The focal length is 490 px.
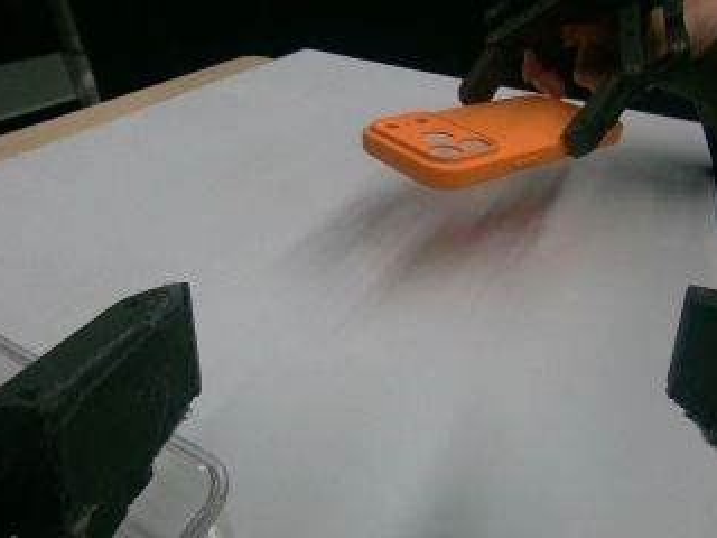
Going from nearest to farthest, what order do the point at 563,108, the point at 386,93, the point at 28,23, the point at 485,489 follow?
the point at 485,489
the point at 563,108
the point at 386,93
the point at 28,23

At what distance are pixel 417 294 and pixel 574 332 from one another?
0.283 ft

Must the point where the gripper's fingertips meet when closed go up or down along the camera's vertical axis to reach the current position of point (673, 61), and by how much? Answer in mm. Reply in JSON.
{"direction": "up", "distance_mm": 112}

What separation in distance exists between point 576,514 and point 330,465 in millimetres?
95

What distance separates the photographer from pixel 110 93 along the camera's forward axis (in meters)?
1.82

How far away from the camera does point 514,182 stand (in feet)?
1.25

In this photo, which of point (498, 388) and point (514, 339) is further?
point (514, 339)

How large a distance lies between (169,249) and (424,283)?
0.15 m

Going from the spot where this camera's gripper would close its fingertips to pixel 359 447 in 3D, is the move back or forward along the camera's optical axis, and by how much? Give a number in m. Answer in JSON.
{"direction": "forward", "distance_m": 0.085}

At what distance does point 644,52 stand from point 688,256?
5.63 inches

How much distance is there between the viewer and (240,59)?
68.5cm

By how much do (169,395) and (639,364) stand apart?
23.3cm

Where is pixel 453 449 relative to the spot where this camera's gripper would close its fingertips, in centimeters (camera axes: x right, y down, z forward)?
(2.2, 6.6, 8.4)

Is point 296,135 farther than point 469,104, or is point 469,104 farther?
point 296,135

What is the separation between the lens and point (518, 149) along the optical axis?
23.8 cm

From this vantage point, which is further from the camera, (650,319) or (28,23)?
(28,23)

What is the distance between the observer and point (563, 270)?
294 millimetres

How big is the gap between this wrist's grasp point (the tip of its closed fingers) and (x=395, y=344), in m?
0.13

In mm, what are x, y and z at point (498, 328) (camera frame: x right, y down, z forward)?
(74, 31, 253)

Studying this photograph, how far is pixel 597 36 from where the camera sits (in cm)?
29.1

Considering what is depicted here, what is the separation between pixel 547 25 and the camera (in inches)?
11.37

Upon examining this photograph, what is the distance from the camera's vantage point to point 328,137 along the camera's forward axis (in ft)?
1.44

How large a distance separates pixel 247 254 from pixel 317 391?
0.369 feet

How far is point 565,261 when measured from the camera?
0.986 feet

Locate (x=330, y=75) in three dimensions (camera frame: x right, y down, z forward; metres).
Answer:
(-0.032, -0.228, 0.576)

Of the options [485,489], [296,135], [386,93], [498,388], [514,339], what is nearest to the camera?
[485,489]

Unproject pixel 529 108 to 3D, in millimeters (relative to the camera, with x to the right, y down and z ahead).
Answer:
(105, -98, 292)
